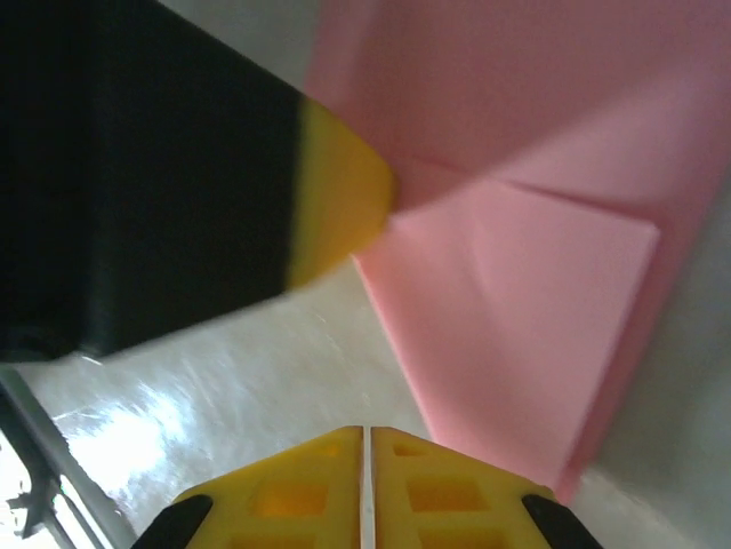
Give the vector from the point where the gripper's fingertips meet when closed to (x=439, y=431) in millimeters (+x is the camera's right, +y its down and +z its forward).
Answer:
(19, 4, 24)

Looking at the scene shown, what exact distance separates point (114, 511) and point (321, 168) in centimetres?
23.3

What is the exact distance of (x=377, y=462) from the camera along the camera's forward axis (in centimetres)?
7.4

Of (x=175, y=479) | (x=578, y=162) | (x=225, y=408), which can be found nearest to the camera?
(x=578, y=162)

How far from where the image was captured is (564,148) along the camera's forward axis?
9.1 cm

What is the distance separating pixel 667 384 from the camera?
0.09 metres

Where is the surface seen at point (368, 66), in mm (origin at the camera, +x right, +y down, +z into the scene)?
(1, -53, 112)

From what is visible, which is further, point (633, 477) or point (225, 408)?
point (225, 408)

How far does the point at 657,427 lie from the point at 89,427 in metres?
0.24

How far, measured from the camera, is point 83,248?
0.07 meters

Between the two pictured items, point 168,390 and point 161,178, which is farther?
point 168,390

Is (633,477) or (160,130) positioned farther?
(633,477)

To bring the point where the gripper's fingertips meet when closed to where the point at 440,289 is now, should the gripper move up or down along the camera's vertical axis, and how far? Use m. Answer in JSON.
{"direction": "up", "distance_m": 0.033}

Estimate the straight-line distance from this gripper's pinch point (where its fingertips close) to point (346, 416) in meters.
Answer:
0.04

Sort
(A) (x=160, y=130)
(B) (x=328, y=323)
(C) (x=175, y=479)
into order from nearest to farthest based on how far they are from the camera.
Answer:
(A) (x=160, y=130) → (B) (x=328, y=323) → (C) (x=175, y=479)

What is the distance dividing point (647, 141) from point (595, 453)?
0.07 m

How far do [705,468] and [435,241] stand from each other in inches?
2.79

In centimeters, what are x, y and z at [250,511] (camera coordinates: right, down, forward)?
(-1.6, 3.2, 6.1)

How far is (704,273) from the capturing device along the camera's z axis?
0.08 meters

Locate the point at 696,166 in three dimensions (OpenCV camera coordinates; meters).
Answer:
(0.059, -0.020, 0.080)

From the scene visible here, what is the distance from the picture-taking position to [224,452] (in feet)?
0.55

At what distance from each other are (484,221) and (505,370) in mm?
35

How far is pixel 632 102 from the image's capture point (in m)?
0.08

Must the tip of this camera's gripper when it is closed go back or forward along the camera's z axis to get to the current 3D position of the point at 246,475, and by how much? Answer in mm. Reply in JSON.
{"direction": "back", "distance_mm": 24}

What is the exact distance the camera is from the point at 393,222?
115mm

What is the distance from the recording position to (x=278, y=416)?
14.9 centimetres

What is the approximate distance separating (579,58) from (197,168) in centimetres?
7.5
